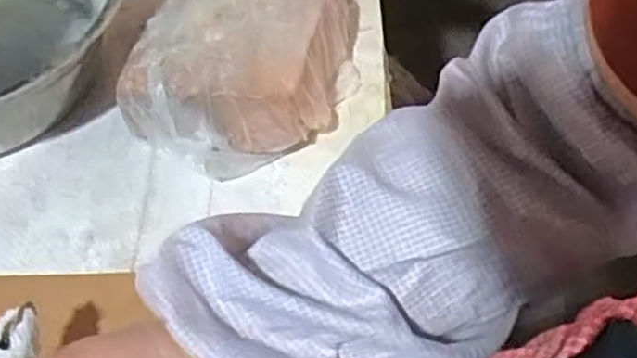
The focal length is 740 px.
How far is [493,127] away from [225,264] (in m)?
0.127

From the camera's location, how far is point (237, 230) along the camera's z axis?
0.349 metres

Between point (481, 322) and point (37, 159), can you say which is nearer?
point (481, 322)

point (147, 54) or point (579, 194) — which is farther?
point (147, 54)

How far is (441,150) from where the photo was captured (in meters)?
0.325

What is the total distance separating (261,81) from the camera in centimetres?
43.2

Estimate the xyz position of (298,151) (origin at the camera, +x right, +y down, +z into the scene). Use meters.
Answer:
(-0.013, -0.018, 0.470)

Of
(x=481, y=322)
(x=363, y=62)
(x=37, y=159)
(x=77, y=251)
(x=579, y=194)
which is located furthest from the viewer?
(x=363, y=62)

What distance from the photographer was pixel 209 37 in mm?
453

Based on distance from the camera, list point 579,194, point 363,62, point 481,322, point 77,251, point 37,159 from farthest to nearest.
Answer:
point 363,62 → point 37,159 → point 77,251 → point 481,322 → point 579,194

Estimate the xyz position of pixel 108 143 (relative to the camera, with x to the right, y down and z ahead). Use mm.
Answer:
(-138, -23, 479)

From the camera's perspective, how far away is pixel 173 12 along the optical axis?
1.568ft

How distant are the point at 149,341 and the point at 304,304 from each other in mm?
67

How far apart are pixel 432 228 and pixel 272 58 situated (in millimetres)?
177

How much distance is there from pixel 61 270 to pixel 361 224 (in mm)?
187

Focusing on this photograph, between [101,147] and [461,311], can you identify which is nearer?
[461,311]

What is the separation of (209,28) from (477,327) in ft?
0.795

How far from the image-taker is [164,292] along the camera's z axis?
0.978ft

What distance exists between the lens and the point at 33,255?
0.418m

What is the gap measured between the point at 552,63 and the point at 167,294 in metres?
0.186

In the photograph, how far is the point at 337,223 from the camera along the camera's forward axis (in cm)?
32.3

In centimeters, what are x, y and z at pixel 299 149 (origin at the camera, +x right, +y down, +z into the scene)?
(-1.2, -1.9, 47.0)

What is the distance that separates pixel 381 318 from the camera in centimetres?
29.9
